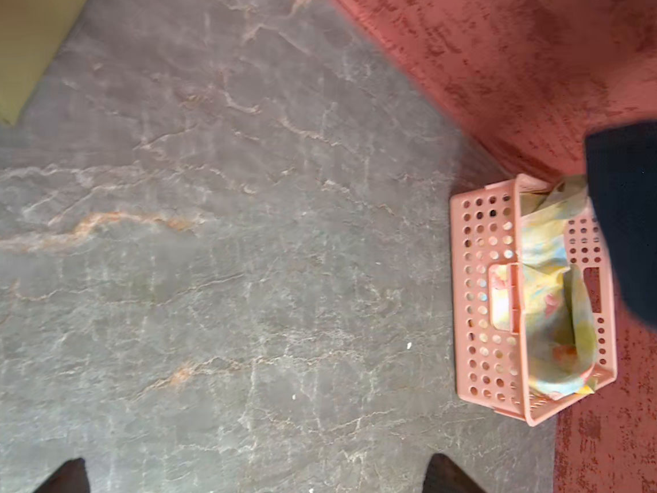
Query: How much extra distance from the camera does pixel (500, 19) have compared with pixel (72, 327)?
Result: roughly 9.0 in
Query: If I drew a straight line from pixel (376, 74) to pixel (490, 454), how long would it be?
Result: roughly 19.2 in
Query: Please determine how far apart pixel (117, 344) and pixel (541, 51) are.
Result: roughly 19.7 in
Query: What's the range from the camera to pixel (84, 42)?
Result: roughly 8.7 in
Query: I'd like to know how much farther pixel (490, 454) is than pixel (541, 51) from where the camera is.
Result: roughly 3.9 in
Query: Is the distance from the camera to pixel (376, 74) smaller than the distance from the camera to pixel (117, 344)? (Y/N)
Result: N
